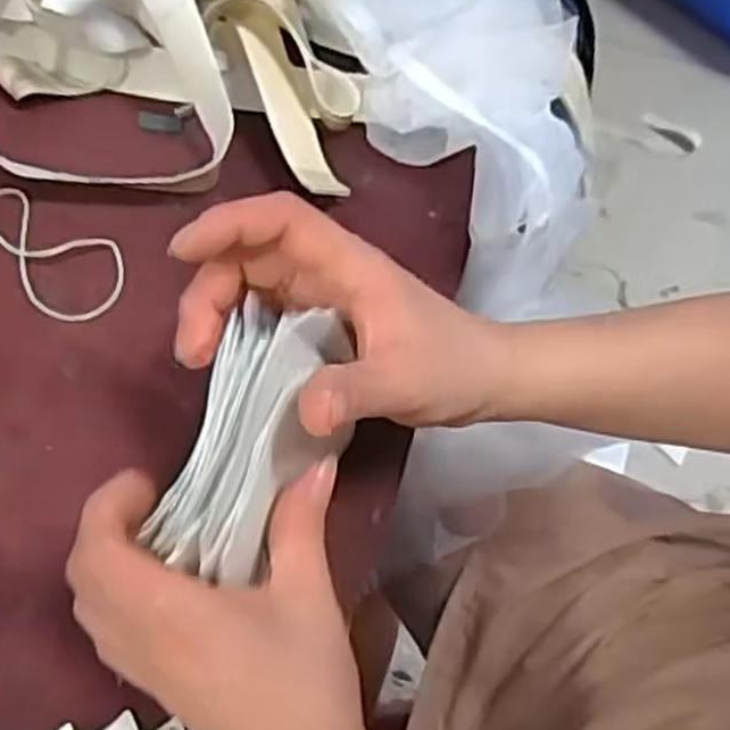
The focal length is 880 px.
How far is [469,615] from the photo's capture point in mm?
484

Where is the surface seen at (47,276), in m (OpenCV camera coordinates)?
(-0.160, -0.044, 0.433)

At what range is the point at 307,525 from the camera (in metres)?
0.318

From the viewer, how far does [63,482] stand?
37.3 cm

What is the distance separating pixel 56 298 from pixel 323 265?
0.164 m

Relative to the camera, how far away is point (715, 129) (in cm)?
150.1

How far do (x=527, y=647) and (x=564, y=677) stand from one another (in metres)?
0.029

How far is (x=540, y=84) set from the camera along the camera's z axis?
0.521 metres

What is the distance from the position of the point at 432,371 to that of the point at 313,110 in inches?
8.76

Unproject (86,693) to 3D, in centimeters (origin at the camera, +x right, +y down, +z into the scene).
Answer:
(-11.2, 13.3, 32.9)

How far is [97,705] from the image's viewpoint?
328 millimetres

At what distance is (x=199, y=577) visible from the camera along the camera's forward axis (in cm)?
29.1

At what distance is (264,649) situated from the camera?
285 mm

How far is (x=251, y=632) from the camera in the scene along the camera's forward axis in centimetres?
28.6

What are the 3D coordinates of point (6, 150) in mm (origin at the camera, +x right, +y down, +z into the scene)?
(-188, -111, 456)
